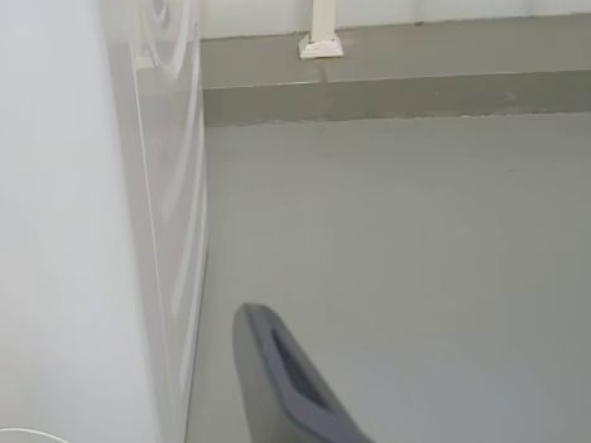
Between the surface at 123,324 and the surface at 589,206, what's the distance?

It's about 66.0cm.

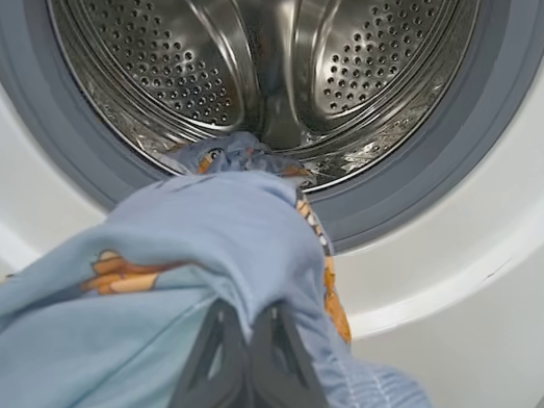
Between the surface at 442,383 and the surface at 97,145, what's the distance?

It's about 33.4cm.

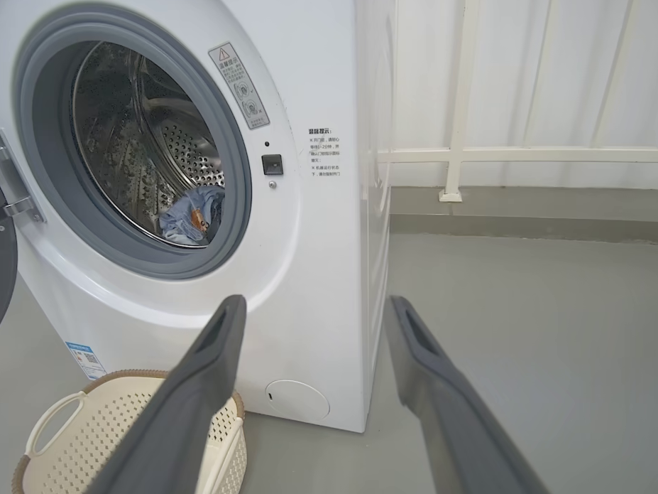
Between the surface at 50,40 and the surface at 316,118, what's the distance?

It's about 29.7cm.

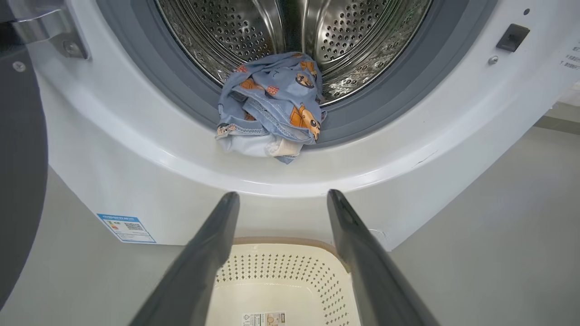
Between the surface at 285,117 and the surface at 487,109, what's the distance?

It's about 21.5cm.

